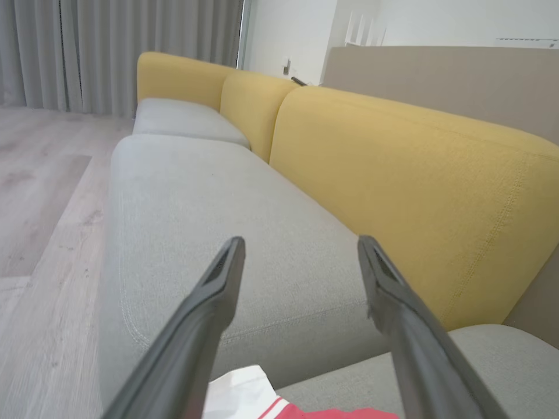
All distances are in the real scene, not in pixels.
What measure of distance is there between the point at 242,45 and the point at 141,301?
3125 millimetres

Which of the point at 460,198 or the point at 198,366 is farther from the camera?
the point at 460,198

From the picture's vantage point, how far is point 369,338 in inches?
19.76

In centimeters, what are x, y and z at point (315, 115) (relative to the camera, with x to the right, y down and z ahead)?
(13.4, -34.8, 106.1)

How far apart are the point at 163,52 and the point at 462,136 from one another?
307.0cm

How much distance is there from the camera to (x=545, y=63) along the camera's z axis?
0.65 meters

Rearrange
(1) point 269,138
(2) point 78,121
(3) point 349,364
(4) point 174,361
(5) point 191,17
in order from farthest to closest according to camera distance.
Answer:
(5) point 191,17, (2) point 78,121, (1) point 269,138, (3) point 349,364, (4) point 174,361

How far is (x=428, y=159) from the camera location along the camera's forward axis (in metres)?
0.61

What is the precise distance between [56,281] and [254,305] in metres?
0.75

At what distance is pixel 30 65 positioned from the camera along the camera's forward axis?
255.6 centimetres

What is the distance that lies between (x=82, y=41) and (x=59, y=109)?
2.146 ft

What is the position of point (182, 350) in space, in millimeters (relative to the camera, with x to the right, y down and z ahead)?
(-22, 32, 63)

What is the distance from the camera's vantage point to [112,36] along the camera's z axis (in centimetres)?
268.2

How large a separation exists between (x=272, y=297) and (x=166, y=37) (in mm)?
3165

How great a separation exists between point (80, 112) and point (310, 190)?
111.17 inches

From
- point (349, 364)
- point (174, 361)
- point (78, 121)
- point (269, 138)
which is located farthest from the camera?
point (78, 121)

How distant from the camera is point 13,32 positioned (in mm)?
2435

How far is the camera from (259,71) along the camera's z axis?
2.48 metres

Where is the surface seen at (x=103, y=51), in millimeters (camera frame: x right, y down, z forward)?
(-1606, -1450, 2708)

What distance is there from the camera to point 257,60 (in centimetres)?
253.8

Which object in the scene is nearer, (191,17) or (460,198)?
(460,198)

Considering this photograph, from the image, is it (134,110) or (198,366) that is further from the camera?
(134,110)

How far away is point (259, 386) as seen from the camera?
12.03 inches
